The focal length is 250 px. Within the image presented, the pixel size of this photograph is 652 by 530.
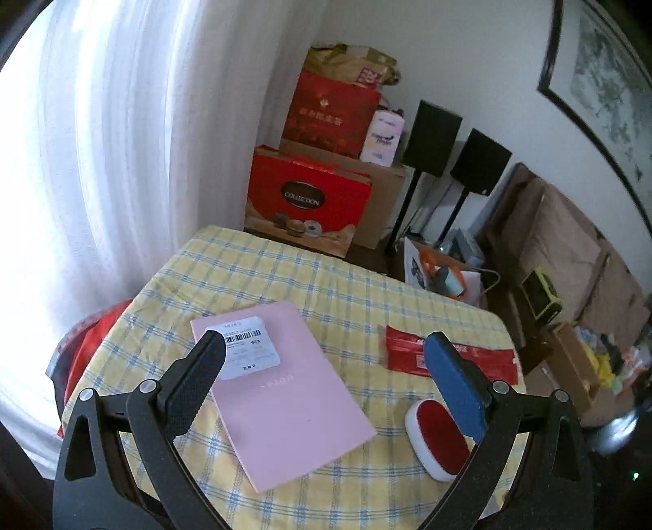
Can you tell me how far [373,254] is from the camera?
2.646 feet

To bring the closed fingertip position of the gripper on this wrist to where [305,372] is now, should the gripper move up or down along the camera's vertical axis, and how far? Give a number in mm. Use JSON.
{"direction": "down", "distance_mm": 65}

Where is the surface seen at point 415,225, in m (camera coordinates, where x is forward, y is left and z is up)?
(1.132, -0.434, 0.176)

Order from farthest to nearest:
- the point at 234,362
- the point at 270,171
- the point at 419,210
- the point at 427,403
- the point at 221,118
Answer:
the point at 419,210 → the point at 270,171 → the point at 221,118 → the point at 427,403 → the point at 234,362

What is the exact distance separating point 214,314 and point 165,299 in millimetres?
72

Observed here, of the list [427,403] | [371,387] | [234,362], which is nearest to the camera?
[234,362]

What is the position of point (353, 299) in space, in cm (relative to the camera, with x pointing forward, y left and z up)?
(36.3, -4.3, -5.3)

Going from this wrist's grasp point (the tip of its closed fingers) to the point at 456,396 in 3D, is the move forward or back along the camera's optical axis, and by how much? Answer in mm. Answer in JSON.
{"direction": "back", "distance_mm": 58}

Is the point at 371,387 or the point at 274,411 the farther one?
the point at 371,387

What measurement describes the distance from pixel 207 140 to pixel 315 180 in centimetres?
30.4

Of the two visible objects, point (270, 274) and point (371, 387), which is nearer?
point (371, 387)

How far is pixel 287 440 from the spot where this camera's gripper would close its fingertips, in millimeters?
112

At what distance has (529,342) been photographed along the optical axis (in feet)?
1.494

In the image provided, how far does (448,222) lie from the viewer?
971 mm

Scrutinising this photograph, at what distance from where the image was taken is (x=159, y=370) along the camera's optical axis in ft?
0.671

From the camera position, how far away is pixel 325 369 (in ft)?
0.724

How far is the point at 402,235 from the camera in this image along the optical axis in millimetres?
1047

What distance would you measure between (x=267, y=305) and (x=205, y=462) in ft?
0.581

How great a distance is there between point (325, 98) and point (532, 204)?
89.1 centimetres

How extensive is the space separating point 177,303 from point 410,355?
12.01 inches

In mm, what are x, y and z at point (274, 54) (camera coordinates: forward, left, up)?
(349, 95, 393)

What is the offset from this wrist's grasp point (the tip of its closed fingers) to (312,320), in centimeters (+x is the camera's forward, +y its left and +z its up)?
(18.3, 1.5, -3.8)

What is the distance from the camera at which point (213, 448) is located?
6.46 inches

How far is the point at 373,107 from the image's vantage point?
583mm

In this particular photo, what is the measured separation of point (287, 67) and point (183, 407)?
666 millimetres

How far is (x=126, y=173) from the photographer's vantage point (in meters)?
0.273

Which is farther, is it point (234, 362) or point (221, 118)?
point (221, 118)
